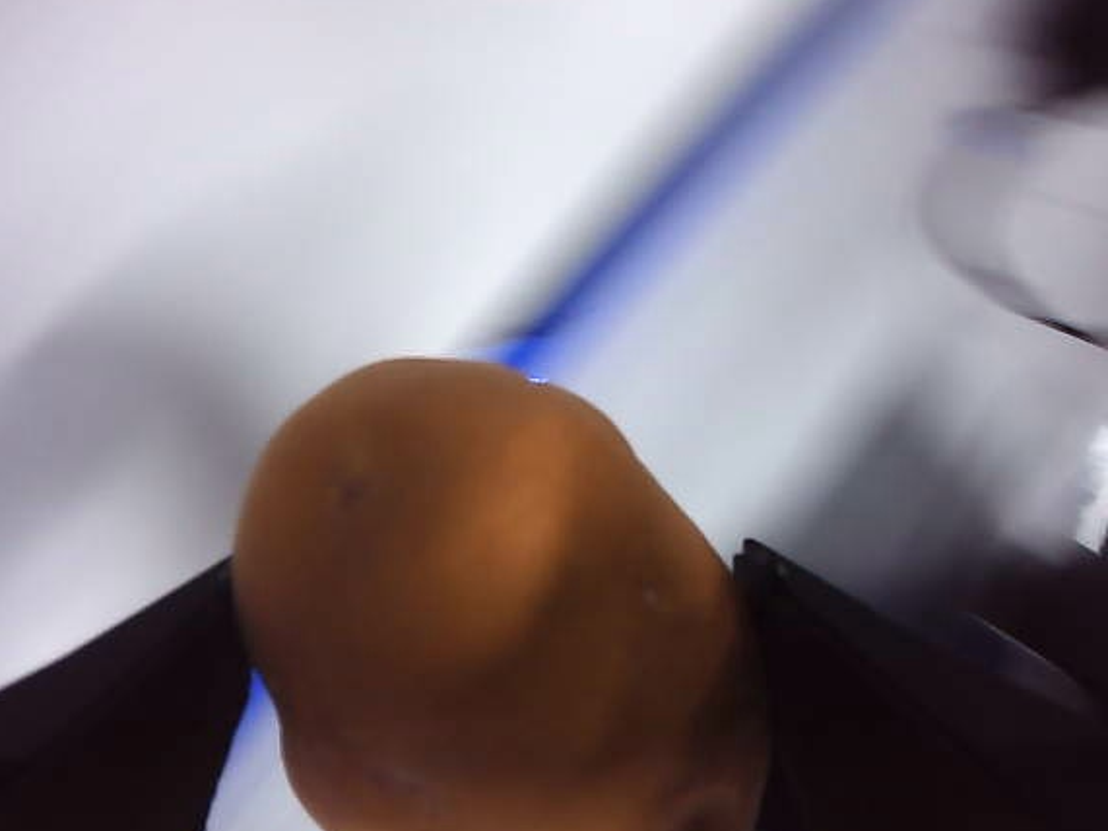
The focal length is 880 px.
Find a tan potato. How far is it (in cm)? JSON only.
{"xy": [501, 651], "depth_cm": 9.2}
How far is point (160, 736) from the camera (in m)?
0.104
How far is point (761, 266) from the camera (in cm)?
30.8
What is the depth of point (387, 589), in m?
0.094
